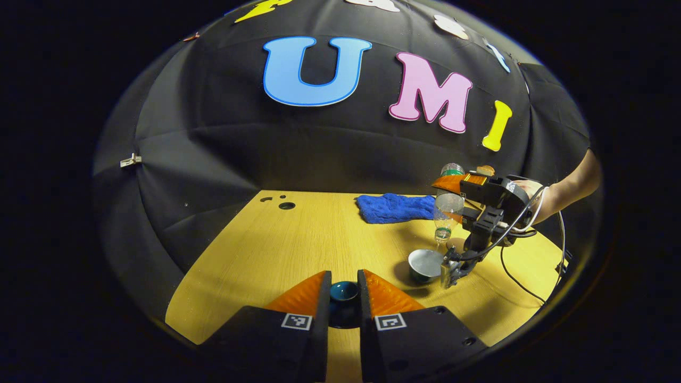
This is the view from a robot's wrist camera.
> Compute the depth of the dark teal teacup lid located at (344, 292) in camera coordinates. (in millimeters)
115
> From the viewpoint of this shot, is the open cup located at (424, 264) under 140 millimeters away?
Nope
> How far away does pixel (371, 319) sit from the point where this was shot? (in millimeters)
66
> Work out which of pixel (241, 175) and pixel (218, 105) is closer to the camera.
pixel (218, 105)
